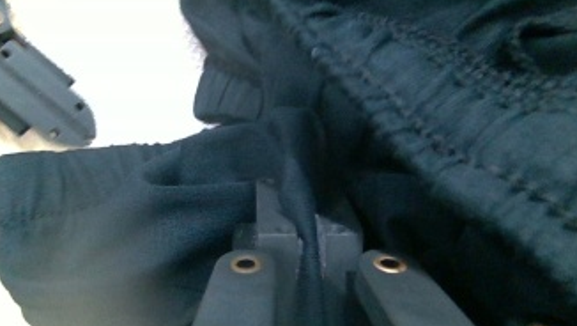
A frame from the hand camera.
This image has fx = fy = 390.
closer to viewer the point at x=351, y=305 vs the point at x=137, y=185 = The point at x=351, y=305.
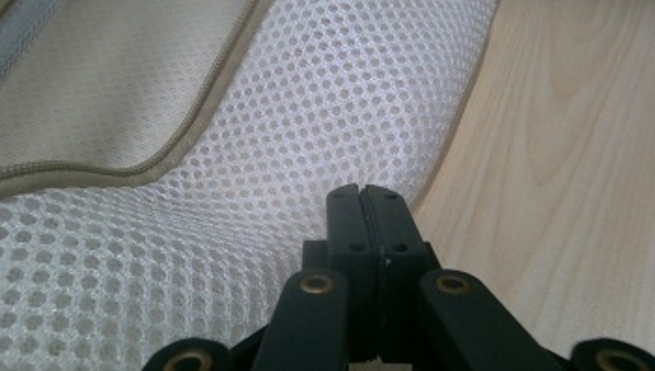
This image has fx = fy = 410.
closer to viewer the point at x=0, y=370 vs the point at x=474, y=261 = The point at x=0, y=370.
